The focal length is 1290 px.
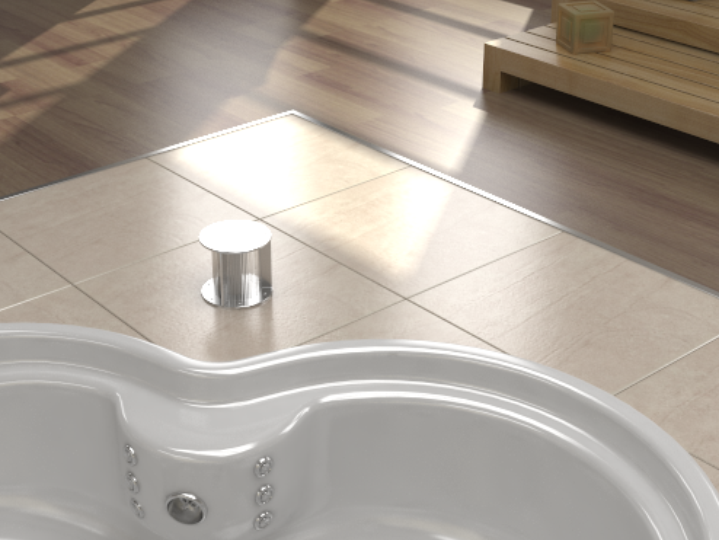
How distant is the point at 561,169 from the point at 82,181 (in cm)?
121

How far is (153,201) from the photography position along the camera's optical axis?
311 cm

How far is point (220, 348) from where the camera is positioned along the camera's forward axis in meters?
2.51

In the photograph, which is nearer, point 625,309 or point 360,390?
point 360,390

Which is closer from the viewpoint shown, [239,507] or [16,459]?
[239,507]

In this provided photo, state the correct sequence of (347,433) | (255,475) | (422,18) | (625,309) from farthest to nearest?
(422,18)
(625,309)
(347,433)
(255,475)

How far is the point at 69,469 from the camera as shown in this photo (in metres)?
2.59

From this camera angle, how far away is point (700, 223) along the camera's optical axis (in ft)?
9.94

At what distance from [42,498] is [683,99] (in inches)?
73.9

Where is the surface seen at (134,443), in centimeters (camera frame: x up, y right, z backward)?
(-31, -41, -234)

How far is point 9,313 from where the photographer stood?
2.62 m

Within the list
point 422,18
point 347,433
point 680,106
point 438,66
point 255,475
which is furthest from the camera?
point 422,18

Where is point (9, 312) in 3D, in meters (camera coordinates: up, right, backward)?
(-0.09, -0.72, -2.63)

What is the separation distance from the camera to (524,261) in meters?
2.85

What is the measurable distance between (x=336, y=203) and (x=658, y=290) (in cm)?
80

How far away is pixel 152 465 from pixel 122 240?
74cm

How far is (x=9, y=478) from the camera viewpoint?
103 inches

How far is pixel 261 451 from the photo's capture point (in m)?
2.33

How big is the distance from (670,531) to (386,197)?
125 cm

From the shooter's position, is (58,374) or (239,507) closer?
(239,507)

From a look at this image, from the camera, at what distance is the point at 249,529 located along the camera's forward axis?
94.4 inches

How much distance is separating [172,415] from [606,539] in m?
0.80

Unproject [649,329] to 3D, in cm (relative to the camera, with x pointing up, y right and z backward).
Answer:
(-11, 57, -260)
